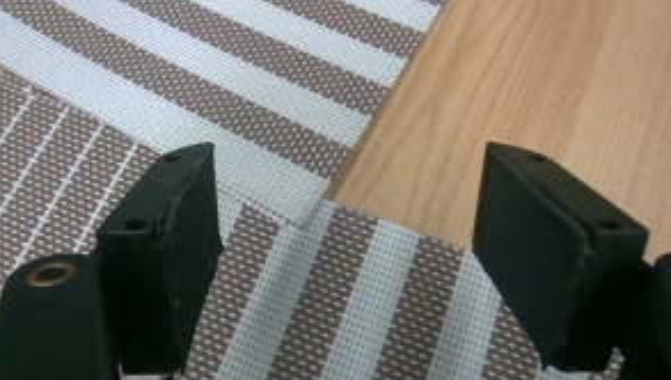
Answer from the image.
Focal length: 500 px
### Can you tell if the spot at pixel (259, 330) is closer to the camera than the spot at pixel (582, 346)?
No

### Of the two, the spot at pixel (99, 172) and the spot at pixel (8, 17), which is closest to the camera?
spot at pixel (99, 172)

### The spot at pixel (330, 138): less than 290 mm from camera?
Yes

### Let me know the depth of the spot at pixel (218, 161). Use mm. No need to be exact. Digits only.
134

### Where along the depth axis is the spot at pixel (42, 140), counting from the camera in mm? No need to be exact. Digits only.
135

